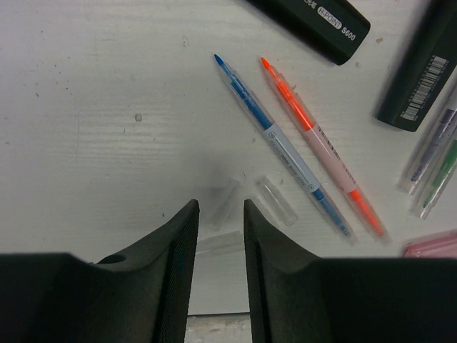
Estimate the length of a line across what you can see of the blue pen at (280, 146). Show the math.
Actual size ≈ 1.0 cm
Edges: (274, 152), (288, 141)
Apparent size = √((288 - 274)² + (152 - 141)²) = 18 px
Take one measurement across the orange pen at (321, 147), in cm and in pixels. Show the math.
Actual size ≈ 1.0 cm
Edges: (314, 152), (329, 142)
Apparent size = √((329 - 314)² + (152 - 142)²) = 18 px
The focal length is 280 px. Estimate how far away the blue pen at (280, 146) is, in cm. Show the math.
Distance from the camera = focal length × actual size / apparent size = 280 × 1.0 / 18 = 15.6 cm
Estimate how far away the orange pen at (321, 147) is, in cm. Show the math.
Distance from the camera = focal length × actual size / apparent size = 280 × 1.0 / 18 = 15.6 cm
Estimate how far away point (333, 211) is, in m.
0.176
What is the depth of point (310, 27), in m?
0.129
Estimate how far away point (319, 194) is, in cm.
17.0
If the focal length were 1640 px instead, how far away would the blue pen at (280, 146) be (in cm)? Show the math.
Distance from the camera = focal length × actual size / apparent size = 1640 × 1.0 / 18 = 91.1 cm
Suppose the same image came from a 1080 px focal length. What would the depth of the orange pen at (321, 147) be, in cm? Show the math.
Distance from the camera = focal length × actual size / apparent size = 1080 × 1.0 / 18 = 60.0 cm
